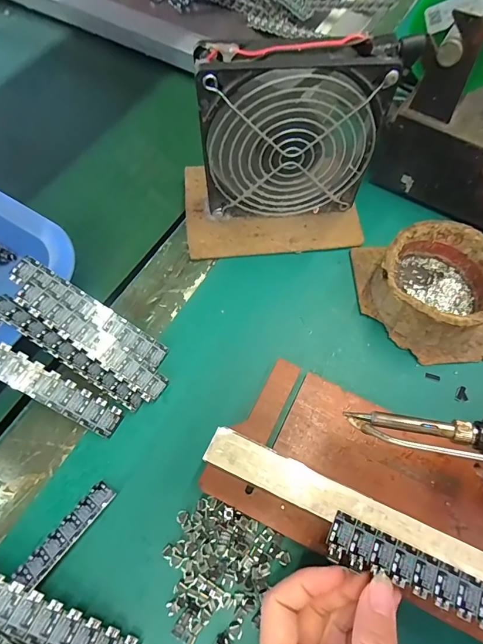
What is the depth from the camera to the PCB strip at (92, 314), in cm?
25.3
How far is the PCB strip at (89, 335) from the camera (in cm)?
24.9
